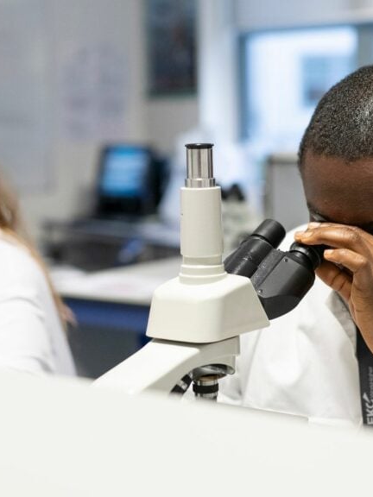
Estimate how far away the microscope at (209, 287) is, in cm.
66.7
